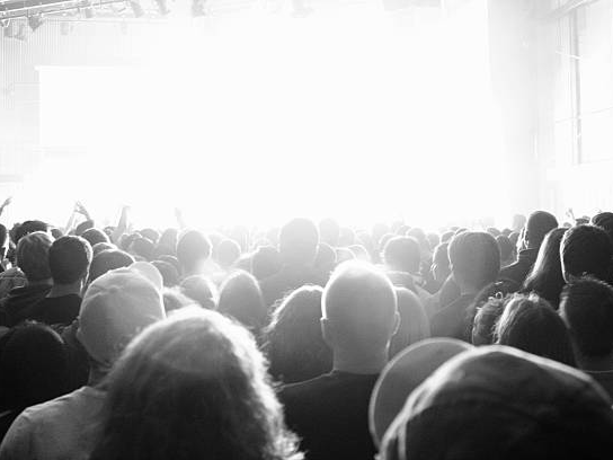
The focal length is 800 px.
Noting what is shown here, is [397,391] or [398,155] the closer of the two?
[397,391]

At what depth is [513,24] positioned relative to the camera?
67.7 ft

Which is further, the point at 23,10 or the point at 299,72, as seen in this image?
the point at 299,72

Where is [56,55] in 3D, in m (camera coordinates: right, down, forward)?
(-8.73, -6.09, 27.81)

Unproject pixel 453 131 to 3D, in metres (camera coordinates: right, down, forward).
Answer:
(4.25, -2.85, 23.17)

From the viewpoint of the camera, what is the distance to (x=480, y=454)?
801mm

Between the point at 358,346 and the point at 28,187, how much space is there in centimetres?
2573

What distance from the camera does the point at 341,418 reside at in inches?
101

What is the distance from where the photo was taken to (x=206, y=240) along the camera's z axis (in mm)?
6295

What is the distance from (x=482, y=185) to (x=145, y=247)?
15.2m

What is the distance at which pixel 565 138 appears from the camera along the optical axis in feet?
63.6

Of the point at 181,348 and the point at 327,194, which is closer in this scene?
the point at 181,348

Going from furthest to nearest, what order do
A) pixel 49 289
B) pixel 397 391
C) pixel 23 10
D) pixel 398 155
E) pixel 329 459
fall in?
pixel 398 155 → pixel 23 10 → pixel 49 289 → pixel 329 459 → pixel 397 391

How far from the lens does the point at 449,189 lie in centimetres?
2320

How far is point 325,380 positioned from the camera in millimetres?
2700

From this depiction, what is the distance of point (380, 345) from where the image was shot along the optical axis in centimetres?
270

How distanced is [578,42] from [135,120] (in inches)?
559

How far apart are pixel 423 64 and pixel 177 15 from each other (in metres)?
9.00

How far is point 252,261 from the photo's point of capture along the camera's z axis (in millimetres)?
5828

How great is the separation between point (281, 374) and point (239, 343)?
165cm

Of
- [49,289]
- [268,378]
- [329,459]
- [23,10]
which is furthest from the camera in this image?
[23,10]

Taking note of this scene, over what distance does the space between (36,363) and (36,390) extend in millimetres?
98

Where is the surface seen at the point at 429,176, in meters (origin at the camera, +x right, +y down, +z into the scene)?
(3.73, -1.62, 24.22)
